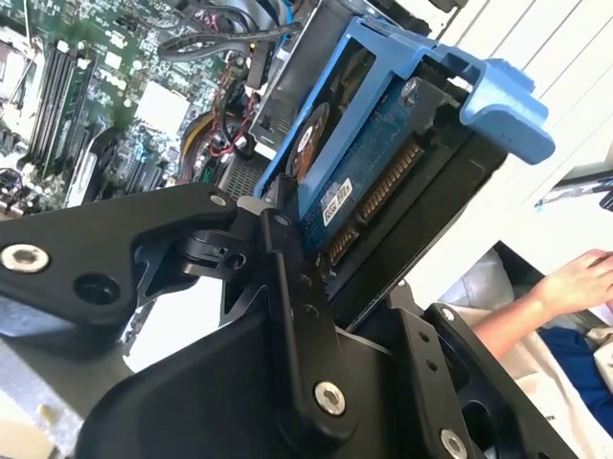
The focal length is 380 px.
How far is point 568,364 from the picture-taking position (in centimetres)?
73.4

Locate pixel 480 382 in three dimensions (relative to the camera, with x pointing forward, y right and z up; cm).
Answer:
(9.9, 4.6, -4.1)

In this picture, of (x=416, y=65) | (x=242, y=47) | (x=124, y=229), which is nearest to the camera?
(x=124, y=229)

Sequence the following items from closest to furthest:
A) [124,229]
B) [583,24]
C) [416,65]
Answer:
[124,229] < [416,65] < [583,24]

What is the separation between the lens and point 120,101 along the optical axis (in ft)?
1.30

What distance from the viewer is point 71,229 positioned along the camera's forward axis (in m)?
0.07

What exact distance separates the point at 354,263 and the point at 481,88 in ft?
0.18

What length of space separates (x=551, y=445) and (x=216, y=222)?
0.10 meters

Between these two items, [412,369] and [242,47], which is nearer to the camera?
[412,369]

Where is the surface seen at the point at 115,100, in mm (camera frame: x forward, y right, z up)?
(395, -199, 134)

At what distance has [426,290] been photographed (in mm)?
552

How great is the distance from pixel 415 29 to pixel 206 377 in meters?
0.25

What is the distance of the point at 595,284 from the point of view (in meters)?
0.65

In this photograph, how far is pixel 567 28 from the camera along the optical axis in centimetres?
36.9

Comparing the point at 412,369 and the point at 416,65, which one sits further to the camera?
the point at 416,65

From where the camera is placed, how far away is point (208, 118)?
0.35m

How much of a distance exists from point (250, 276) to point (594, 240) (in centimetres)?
72.1

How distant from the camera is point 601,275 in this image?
64.5 centimetres

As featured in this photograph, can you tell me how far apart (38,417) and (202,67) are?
377 millimetres

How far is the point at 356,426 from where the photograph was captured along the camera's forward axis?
0.06m

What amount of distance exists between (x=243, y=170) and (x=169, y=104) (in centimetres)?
11.5

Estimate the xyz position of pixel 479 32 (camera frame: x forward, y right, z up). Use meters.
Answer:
(0.375, 0.174, 0.196)

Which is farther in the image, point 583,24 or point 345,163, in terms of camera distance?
point 583,24
